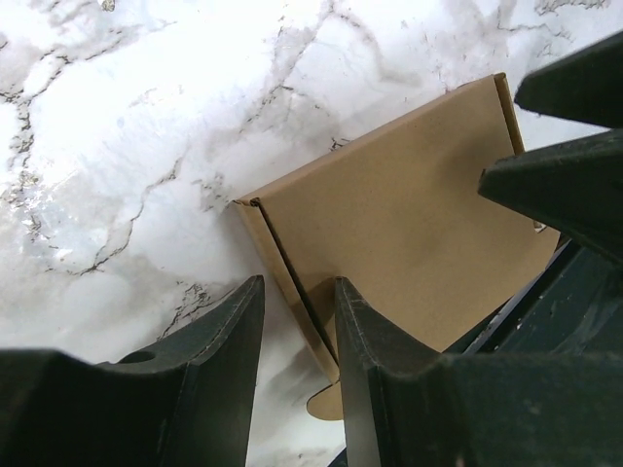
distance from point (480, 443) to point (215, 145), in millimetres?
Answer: 141 mm
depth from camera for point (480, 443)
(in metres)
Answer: 0.029 m
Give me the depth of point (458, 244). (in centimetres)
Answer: 17.4 cm
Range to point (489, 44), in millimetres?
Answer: 201 mm
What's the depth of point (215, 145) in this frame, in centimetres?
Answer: 14.9 cm
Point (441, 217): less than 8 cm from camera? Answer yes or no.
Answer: no
